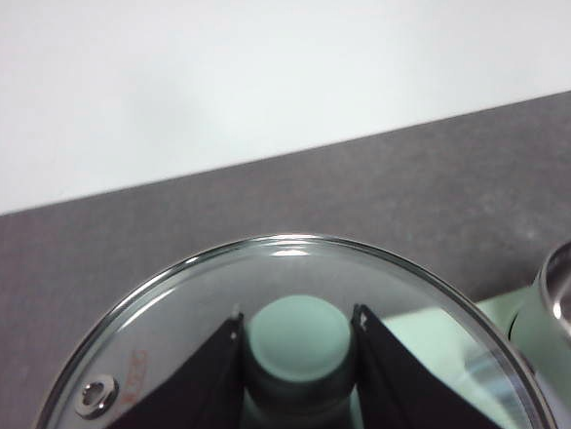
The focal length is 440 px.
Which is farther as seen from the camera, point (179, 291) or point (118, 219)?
point (118, 219)

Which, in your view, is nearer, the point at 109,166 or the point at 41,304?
the point at 41,304

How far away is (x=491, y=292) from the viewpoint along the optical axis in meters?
0.493

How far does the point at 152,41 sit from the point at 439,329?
1.663 ft

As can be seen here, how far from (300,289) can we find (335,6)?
512mm

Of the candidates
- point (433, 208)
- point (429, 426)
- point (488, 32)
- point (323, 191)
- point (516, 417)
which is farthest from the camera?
point (488, 32)

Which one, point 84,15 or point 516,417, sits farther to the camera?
point 84,15

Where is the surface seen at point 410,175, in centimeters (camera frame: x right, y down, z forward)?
(18.5, -5.9, 65.0)

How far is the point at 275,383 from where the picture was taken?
0.093 meters

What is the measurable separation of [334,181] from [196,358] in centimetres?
56.9

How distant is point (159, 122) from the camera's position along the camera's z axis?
2.003 feet

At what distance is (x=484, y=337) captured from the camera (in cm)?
15.5

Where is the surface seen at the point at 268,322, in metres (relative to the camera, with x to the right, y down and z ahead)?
(-0.004, 0.025, 0.104)

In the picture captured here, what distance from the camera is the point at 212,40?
564mm

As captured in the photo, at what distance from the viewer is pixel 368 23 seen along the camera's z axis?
0.610m

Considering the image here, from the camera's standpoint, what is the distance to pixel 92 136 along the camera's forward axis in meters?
0.597

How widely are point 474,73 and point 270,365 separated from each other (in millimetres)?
747

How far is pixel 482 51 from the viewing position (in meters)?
0.697

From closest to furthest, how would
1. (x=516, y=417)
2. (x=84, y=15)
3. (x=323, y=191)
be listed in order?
1. (x=516, y=417)
2. (x=84, y=15)
3. (x=323, y=191)

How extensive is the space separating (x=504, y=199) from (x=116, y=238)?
522 millimetres

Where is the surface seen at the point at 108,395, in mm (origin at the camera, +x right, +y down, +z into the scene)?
(-56, 57, 143)

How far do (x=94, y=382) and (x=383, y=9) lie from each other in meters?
0.599

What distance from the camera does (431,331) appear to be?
0.524ft
